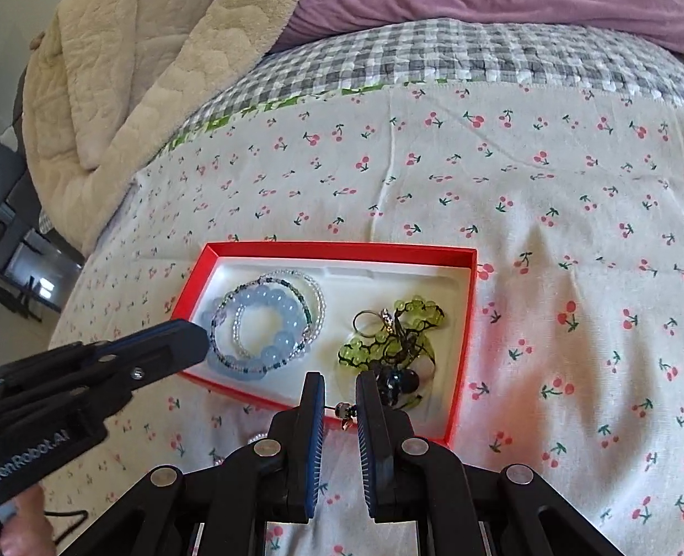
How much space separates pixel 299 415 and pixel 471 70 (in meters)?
0.337

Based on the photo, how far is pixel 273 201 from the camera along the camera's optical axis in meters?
0.292

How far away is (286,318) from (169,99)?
50.7 cm

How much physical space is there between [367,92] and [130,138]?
0.430 meters

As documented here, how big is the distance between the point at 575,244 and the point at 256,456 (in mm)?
212

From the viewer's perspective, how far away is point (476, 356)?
0.600ft

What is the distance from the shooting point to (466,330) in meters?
0.140

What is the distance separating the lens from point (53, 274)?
1941mm

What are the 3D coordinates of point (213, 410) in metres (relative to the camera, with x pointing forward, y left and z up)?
(0.217, 0.092, -0.094)

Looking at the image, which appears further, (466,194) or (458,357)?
(466,194)

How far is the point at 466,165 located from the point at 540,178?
2.63 inches

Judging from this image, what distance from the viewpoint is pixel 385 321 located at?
0.170 meters

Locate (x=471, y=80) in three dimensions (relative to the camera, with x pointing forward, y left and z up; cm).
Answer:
(26.6, -12.2, 18.9)

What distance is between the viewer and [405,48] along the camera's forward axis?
320mm

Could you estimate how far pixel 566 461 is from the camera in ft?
0.390

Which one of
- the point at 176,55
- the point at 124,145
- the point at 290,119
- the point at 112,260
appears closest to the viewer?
the point at 290,119

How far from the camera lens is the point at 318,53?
38.6 centimetres

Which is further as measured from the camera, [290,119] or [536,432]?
[290,119]

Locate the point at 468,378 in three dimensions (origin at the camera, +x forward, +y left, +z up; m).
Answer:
(0.179, -0.072, -0.057)

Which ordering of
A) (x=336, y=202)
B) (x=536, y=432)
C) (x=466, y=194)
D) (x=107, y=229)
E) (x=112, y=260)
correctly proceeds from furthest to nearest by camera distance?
(x=107, y=229) → (x=112, y=260) → (x=336, y=202) → (x=466, y=194) → (x=536, y=432)

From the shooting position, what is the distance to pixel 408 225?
0.775 ft

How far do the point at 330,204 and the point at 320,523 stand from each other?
22.7cm

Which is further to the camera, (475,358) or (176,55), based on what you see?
(176,55)
